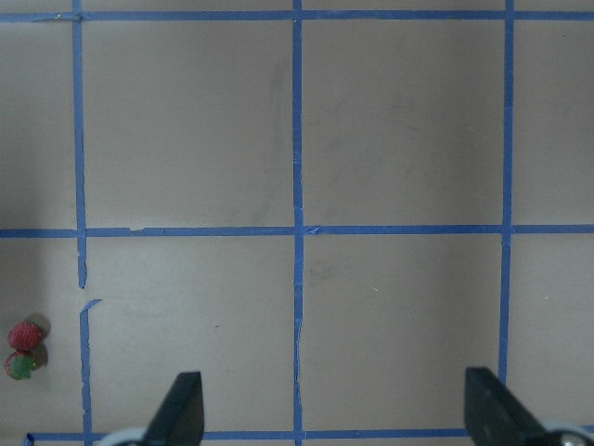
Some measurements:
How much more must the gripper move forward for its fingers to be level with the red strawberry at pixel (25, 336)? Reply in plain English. 11.8 inches.
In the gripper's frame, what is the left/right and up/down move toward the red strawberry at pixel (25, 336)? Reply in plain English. The gripper should go 12.4 inches to the left and 3.8 inches down.
